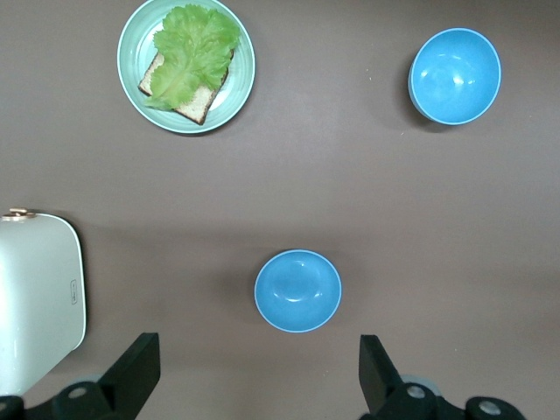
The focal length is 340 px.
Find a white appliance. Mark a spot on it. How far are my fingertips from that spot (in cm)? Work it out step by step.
Where the fingertips would meet: at (261, 342), depth ~ 16.4 cm
White appliance: at (41, 269), depth ~ 44.2 cm
Forward = object depth - fingertip depth = 44.2 - 16.4 = 27.8 cm
Right of the fingertips ~ -30.7 cm
Down from the fingertips ~ 1.0 cm
Distance = sqrt(forward**2 + right**2 + down**2) = sqrt(27.8**2 + (-30.7)**2 + 1.0**2) = 41.4 cm
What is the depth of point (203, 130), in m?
0.511
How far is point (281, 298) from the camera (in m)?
0.558
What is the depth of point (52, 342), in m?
0.465
